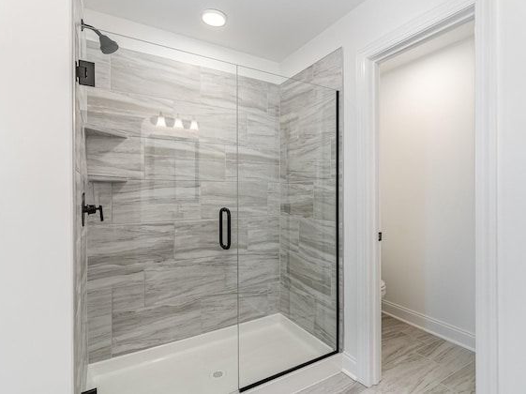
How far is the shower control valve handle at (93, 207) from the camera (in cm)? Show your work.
Endpoints: (83, 192), (84, 225)
Physical size ≈ 16.3 cm
Size in the image = √((84 - 83)² + (225 - 192)²) = 33 px
Focal length ≈ 280 px
Depth = focal length · physical size / size in the image = 280 · 16.3 / 33 = 138.3 cm
